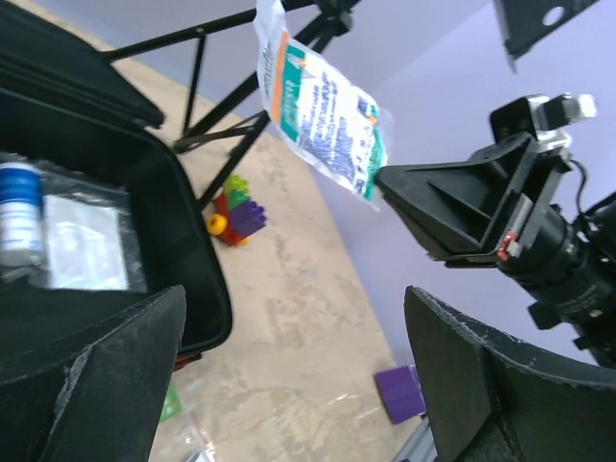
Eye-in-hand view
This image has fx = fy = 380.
### How far ahead, along the approach direction, is the small bottle at x=22, y=249 from the gripper fingers? A rough figure will do. Use a full sentence.
Along the tool axis, the small bottle at x=22, y=249 sits beyond the tool tip by 0.09 m.

### Which way should I jog the tool to line it up with the small bottle at x=22, y=249, left or right? Use a full sentence.
To bring the tool in line with the small bottle at x=22, y=249, nudge it left.

